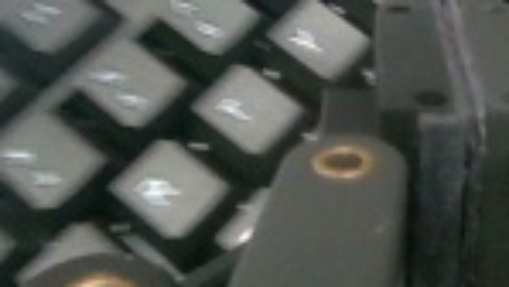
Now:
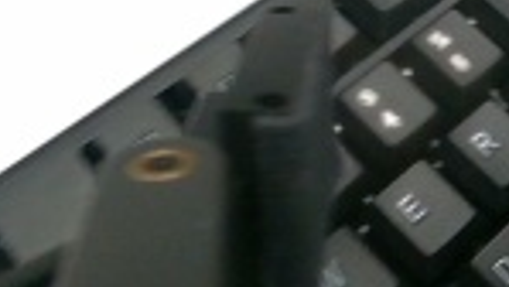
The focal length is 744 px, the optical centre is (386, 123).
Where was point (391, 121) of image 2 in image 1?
[54, 180]
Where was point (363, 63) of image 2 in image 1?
[37, 114]
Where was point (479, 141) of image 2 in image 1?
[158, 188]
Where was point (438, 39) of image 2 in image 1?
[115, 76]
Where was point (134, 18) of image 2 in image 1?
out of view
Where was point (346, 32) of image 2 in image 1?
[9, 84]
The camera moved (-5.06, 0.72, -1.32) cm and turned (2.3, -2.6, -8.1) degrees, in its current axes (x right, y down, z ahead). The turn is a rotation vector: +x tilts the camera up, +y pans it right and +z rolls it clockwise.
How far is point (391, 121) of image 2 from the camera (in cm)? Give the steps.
Match in image 1: (54, 180)
Lens distortion: small
Without the rotation = (54, 180) rotated by (-2.3, 2.6, 8.1) degrees = (86, 164)
Shift in x = 86 - 391 = -305 px
Pixels from centre = 86 - 386 = -300 px
Depth = (focal length * move right - pixels from centre * move ahead) / shift = (744 * (-5.06) - (-300) * (-1.32)) / (-305) = (-3764.64 - 396) / (-305) = -4160.64 / (-305) = 13.6 cm
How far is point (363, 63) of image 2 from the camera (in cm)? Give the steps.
Match in image 1: (37, 114)
Lens distortion: small
Without the rotation = (37, 114) rotated by (-2.3, 2.6, 8.1) degrees = (80, 98)
Shift in x = 80 - 363 = -283 px
Pixels from centre = 80 - 386 = -306 px
Depth = (focal length * move right - pixels from centre * move ahead) / shift = (744 * (-5.06) - (-306) * (-1.32)) / (-283) = (-3764.64 - 403.92) / (-283) = -4168.56 / (-283) = 14.7 cm
